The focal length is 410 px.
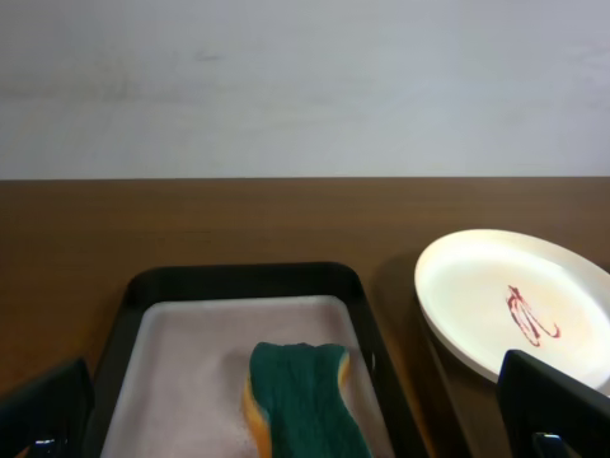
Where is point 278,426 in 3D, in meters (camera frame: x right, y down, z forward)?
(-0.015, 0.114, 0.238)

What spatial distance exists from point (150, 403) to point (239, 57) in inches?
17.16

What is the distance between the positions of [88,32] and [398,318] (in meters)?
0.498

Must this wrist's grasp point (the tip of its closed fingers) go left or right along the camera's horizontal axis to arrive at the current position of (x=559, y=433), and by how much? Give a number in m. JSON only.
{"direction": "right", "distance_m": 0.048}

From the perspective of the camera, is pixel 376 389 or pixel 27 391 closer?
pixel 27 391

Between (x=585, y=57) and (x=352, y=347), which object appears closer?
(x=352, y=347)

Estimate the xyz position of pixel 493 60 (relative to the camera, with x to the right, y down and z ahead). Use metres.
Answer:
(0.266, -0.238, 0.584)

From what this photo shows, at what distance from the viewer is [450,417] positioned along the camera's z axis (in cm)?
26.8

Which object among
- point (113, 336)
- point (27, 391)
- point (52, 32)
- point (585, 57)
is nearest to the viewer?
point (27, 391)

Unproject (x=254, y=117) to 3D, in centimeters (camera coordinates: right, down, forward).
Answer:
(-7.1, -15.7, 58.3)

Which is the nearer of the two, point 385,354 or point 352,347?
point 385,354

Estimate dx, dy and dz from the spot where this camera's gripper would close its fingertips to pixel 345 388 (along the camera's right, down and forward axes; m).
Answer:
(0.030, 0.078, 0.193)

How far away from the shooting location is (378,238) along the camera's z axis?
487mm

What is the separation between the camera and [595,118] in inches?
25.58

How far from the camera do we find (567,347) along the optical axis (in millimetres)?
331

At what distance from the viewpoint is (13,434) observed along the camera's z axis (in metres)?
0.070

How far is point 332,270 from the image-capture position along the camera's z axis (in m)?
0.365

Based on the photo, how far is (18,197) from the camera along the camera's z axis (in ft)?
1.748

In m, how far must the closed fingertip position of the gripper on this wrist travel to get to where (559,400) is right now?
0.053

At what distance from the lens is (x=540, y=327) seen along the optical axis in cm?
34.6

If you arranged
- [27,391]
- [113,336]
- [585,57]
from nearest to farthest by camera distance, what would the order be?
1. [27,391]
2. [113,336]
3. [585,57]

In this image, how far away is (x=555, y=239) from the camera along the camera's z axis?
1.660 ft

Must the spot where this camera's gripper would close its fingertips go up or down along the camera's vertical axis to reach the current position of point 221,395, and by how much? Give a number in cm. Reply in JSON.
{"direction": "down", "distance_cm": 7.9}

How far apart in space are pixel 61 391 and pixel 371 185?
57.0cm

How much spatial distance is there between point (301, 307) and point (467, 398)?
146 mm

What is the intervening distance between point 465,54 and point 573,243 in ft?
0.951

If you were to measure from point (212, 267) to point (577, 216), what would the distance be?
50.2cm
